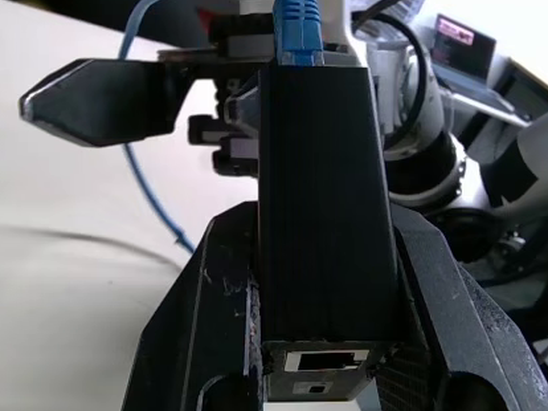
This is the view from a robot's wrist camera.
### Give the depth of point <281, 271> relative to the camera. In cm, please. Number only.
7.4

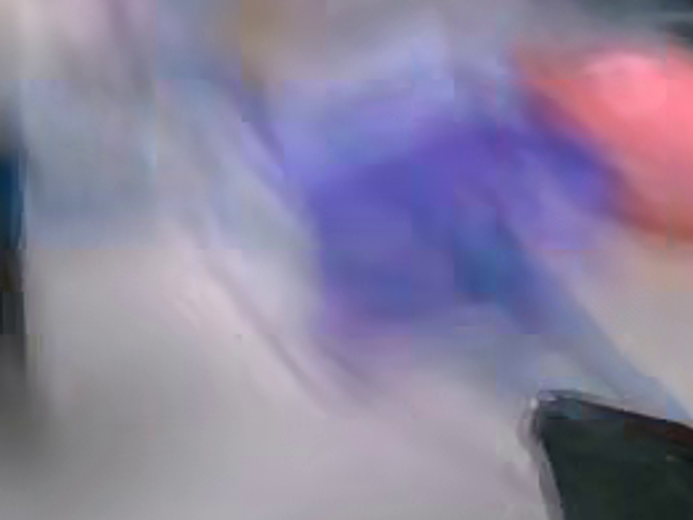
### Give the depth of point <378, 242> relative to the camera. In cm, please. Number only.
35.7

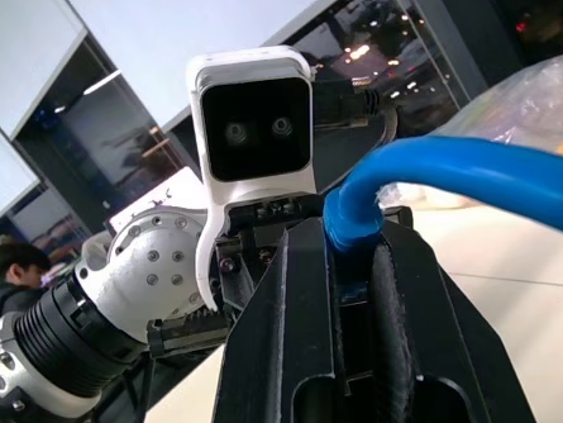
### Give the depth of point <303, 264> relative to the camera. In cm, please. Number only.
7.4

